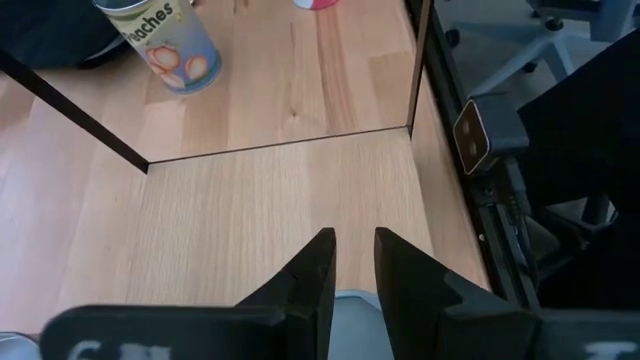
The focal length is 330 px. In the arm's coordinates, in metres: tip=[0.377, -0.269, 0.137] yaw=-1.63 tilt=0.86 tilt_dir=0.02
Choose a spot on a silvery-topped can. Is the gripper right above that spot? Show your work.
Silvery-topped can: pixel (158, 24)
Spot straight below the gripper: (355, 291)
Error right in the image ≈ -0.149 m
Error up in the image ≈ 0.207 m
Image right, in the arm's axes = (cos(yaw), sin(yaw)) = (cos(-1.63), sin(-1.63)) = (-0.059, -0.998)
Image up, in the arm's axes = (-sin(yaw), cos(yaw)) = (0.998, -0.059)
Move = error right × image right + error up × image up = -0.149 × (-0.059, -0.998) + 0.207 × (0.998, -0.059) = (0.215, 0.136) m
Target = tip + move = (0.377, -0.269) + (0.215, 0.136) = (0.592, -0.133) m
Length of the move = √(0.215² + 0.136²) = 0.254 m
Lined up (within 0.02 m)? 0.254 ≥ 0.02, so no
